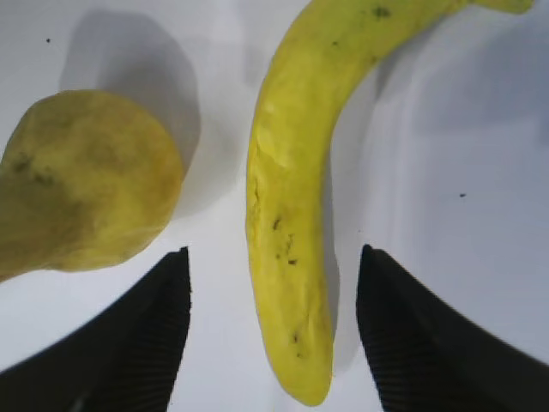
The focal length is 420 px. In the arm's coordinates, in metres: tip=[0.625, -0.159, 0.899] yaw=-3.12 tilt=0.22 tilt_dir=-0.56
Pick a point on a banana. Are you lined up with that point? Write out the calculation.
Banana: pixel (288, 232)
Going straight down, the gripper lands at: (289, 226)
Gap right in the picture ≈ 0.000 m
Gap up in the picture ≈ -0.002 m
Picture right, in the arm's axes = (cos(yaw), sin(yaw)) = (cos(-3.12), sin(-3.12)) = (-1.000, -0.022)
Picture up, in the arm's axes = (-sin(yaw), cos(yaw)) = (0.022, -1.000)
Move = gap right * picture right + gap up * picture up = 0.000 * (-1.000, -0.022) + (-0.002) * (0.022, -1.000) = (0.000, 0.002) m
Goal = tip + move = (0.625, -0.159) + (0.000, 0.002) = (0.625, -0.157) m
Length of the move = sqrt(0.000^2 + 0.002^2) = 0.002 m
Lined up (within 0.02 m)? 0.002 < 0.02, so yes
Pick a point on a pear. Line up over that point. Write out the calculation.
Pear: pixel (85, 196)
Going straight down, the gripper lands at: (289, 226)
Gap right in the picture ≈ -0.067 m
Gap up in the picture ≈ 0.015 m
Picture right, in the arm's axes = (cos(yaw), sin(yaw)) = (cos(-3.12), sin(-3.12)) = (-1.000, -0.022)
Picture up, in the arm's axes = (-sin(yaw), cos(yaw)) = (0.022, -1.000)
Move = gap right * picture right + gap up * picture up = -0.067 * (-1.000, -0.022) + 0.015 * (0.022, -1.000) = (0.067, -0.014) m
Goal = tip + move = (0.625, -0.159) + (0.067, -0.014) = (0.692, -0.173) m
Length of the move = sqrt(0.067^2 + (-0.014)^2) = 0.068 m
Lined up before the move (within 0.02 m)? 0.068 >= 0.02, so no
